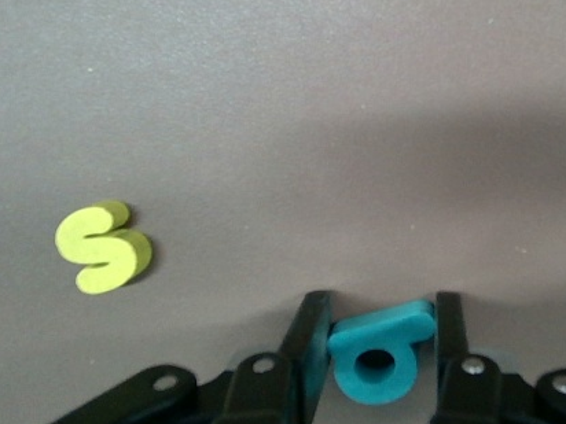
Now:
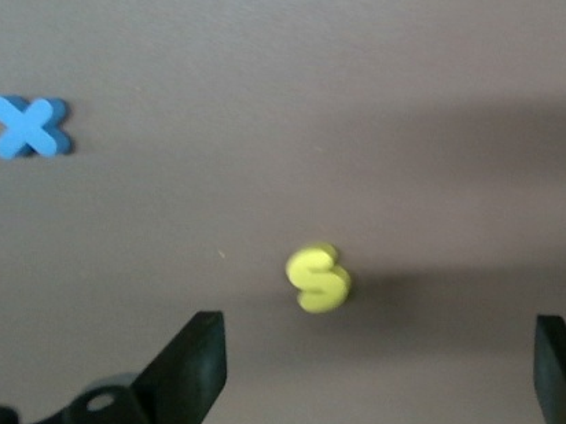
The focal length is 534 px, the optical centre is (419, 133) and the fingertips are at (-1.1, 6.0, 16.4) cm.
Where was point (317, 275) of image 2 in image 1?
[94, 240]
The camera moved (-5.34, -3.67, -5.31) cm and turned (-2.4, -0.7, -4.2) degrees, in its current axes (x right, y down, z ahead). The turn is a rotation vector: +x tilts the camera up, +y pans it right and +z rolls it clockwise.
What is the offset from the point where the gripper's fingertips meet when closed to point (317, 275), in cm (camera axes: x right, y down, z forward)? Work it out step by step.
Match in image 1: (94, 240)
Lens distortion: small
With the camera's turn undone = (94, 240) rotated by (2.4, 0.7, 4.2) degrees = (99, 193)
Shift in x = 99 - 317 = -218 px
Pixels from centre = 99 - 419 = -320 px
Depth = (focal length × move right - pixels from centre × move ahead) / shift = (534 × (-5.34) - (-320) × (-5.31)) / (-218) = (-2851.56 - 1699.2) / (-218) = -4550.76 / (-218) = 20.9 cm
Right of the camera = (x - centre x) × depth / focal length = (317 - 419) × 20.9 / 534 = -4.0 cm
Down from the camera = (y - centre y) × depth / focal length = (275 - 133) × 20.9 / 534 = 5.6 cm
Offset = (right, down, depth) - fingertips = (-4.0, 5.6, 20.9) - (-1.1, 6.0, 16.4) = (-2.9, -0.4, 4.5) cm
Between the fingers? no
